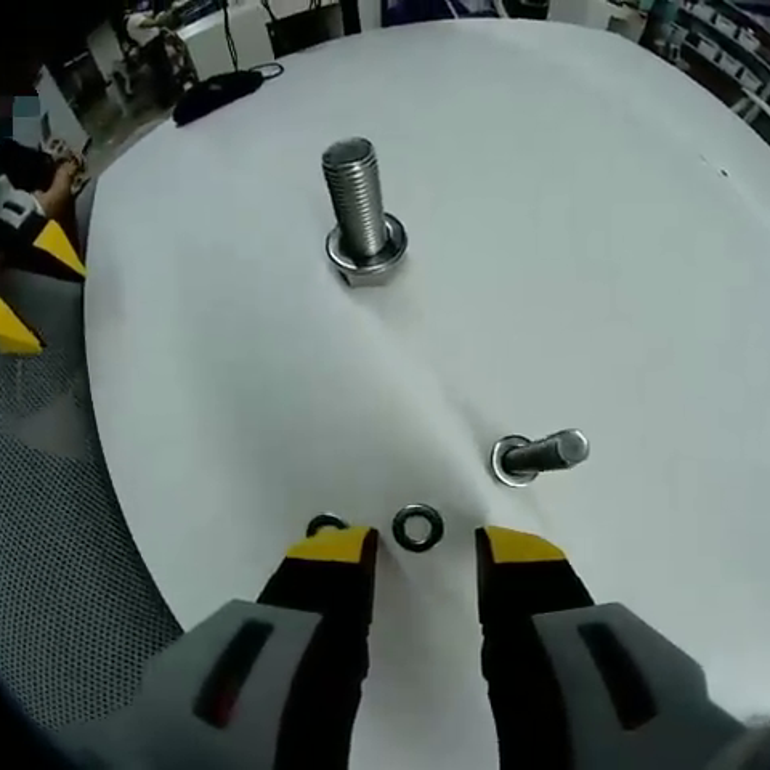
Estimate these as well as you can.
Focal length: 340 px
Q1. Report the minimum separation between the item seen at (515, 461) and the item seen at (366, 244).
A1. 8 cm.

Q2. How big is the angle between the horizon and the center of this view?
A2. 73 degrees.

